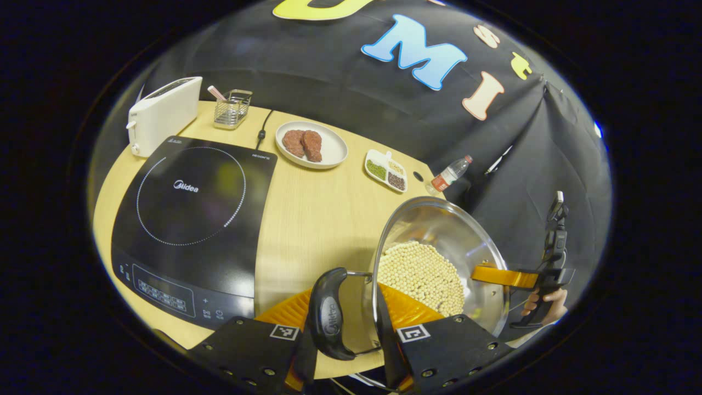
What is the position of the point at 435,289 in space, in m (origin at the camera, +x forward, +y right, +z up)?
(0.199, 0.121, -0.141)

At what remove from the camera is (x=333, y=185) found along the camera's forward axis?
42.9cm

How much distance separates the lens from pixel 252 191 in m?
0.267

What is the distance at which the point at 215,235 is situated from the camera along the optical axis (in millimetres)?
196

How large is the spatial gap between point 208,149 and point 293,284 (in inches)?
13.50

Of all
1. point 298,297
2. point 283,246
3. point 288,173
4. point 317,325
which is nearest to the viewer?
point 317,325

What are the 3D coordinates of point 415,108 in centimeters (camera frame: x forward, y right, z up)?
(59.1, 27.1, 43.8)

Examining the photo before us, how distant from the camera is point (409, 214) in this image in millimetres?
221

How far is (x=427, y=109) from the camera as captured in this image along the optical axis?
0.596m

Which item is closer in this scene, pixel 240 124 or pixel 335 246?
pixel 335 246

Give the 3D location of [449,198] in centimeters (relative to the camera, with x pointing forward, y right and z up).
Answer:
(94.5, 60.1, 2.7)

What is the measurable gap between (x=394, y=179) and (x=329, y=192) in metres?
0.247

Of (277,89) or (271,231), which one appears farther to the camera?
(277,89)

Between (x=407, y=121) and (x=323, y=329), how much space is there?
783mm

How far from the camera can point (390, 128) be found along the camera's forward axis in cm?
67.1

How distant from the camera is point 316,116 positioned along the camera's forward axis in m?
0.591

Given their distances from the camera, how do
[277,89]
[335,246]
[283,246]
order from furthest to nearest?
[277,89], [335,246], [283,246]

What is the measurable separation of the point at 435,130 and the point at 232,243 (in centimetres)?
86.5

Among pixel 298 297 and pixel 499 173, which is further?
pixel 499 173

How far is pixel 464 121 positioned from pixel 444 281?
82.6 centimetres

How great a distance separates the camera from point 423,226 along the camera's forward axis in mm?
247

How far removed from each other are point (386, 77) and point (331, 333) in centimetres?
73.3

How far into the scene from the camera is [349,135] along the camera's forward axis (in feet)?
2.092
